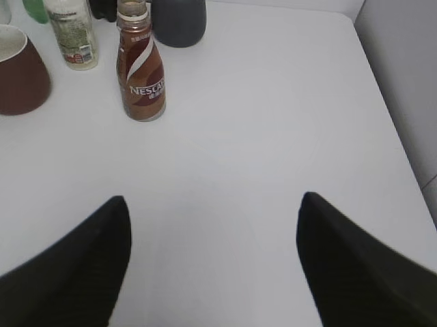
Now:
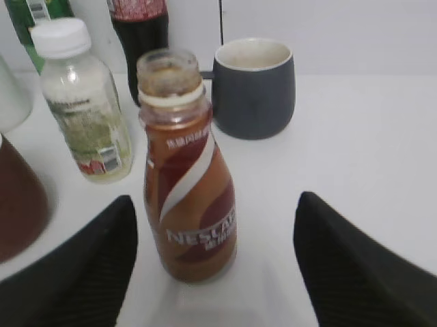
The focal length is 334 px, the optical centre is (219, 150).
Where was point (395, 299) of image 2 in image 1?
on the gripper
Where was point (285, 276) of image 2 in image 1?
[190, 118]
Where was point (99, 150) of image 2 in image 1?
[80, 47]
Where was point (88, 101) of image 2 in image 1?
[75, 13]
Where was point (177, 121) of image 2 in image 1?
[135, 28]
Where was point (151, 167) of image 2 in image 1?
[122, 52]
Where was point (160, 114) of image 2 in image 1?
[127, 24]
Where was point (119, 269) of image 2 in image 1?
on the gripper
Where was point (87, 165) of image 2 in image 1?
[72, 56]
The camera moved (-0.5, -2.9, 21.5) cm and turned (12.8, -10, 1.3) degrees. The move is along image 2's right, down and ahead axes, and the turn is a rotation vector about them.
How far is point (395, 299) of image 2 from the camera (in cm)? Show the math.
In image 1: it moves with the camera, so can't triangulate
Estimated depth: about 6.2 cm
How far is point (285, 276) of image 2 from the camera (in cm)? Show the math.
In image 1: (190, 118)
Lens distortion: small
With the camera's turn undone = (190, 118) rotated by (-12.8, 10, -1.3) degrees = (249, 193)
Shift in y = 193 - 276 = -83 px
Pixels from centre = 193 - 150 = 43 px
Depth = (focal length * move down - pixels from centre * move ahead) / shift = (334 * (-2.9) - 43 * 21.5) / (-83) = (-968.6 - 924.5) / (-83) = -1893.1 / (-83) = 22.8 cm
